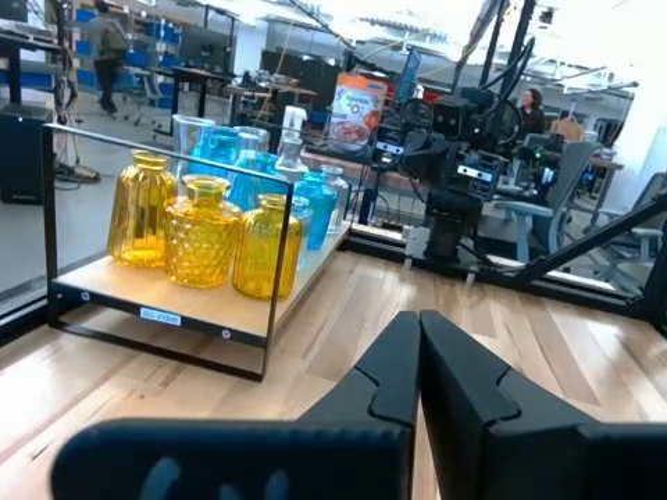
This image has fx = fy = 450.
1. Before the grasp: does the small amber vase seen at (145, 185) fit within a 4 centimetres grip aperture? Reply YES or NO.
NO
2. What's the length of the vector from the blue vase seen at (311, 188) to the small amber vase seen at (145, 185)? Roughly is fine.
Just about 21 centimetres.
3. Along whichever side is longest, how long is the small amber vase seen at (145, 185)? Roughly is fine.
That's around 11 centimetres.
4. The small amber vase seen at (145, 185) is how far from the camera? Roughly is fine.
Maybe 43 centimetres.
